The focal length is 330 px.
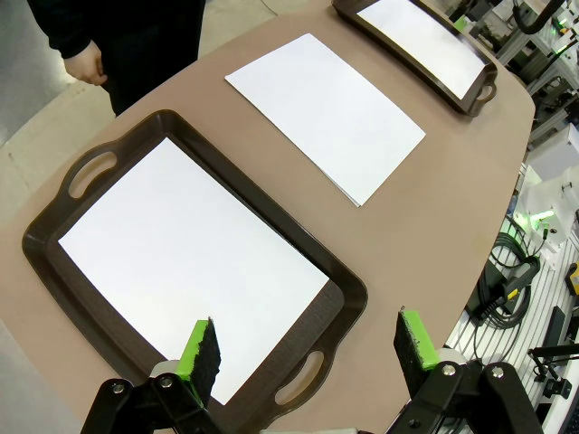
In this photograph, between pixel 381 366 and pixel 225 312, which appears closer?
pixel 225 312

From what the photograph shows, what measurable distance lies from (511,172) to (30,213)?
0.89 meters

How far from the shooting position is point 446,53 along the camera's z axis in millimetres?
656

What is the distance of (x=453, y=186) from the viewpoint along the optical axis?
0.54 meters

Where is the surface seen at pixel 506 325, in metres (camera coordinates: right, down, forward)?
(0.513, 0.250, 0.628)

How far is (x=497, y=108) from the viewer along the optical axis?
0.66 metres

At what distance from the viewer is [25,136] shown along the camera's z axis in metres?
1.24

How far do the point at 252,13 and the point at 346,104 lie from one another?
167.9 centimetres

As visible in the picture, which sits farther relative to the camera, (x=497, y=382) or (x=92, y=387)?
(x=92, y=387)

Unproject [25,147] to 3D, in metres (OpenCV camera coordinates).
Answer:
(-1.315, -0.363, 1.227)

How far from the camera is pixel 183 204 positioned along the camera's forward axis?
40.8cm

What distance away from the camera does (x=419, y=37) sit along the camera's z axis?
650 mm

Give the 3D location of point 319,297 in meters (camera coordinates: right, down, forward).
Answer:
(0.039, 0.099, 0.414)

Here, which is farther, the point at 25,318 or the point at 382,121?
the point at 382,121

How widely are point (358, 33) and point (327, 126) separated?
27.6 cm

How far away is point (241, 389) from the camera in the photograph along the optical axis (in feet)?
1.17

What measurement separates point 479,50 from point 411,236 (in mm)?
595

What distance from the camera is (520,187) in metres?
0.77

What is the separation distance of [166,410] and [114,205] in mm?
371

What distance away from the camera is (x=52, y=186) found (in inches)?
14.71

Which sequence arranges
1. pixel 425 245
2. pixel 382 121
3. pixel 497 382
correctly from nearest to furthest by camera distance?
pixel 497 382
pixel 425 245
pixel 382 121

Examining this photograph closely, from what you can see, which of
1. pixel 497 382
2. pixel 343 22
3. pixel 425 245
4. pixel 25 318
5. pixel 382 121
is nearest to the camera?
pixel 497 382

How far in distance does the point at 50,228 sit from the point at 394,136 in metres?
0.55
